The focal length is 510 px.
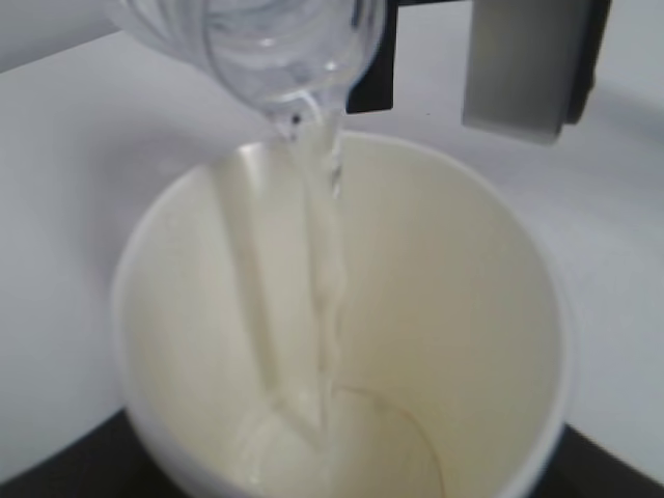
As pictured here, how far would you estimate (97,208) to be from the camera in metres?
0.274

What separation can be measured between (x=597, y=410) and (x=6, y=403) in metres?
0.236

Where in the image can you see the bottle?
[280,51]

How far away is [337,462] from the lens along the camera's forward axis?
172mm

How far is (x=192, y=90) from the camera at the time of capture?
355mm

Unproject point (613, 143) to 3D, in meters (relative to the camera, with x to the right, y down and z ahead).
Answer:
(0.189, -0.059, 0.345)

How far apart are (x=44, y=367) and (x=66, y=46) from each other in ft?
0.949

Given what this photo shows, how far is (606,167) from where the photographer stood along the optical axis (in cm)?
32.7

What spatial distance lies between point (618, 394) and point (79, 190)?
0.285 meters

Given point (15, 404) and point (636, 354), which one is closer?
point (15, 404)

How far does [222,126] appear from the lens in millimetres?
329

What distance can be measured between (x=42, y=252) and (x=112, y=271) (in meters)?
0.039

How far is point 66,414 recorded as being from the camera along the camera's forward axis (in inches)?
7.73

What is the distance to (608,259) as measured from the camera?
27.3 cm

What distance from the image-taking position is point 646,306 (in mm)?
253

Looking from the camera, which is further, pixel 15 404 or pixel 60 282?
pixel 60 282

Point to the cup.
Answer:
(457, 311)

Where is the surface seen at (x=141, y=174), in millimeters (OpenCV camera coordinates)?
(-109, -33, 294)

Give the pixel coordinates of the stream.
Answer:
[327, 258]

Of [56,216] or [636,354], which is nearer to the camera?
[636,354]
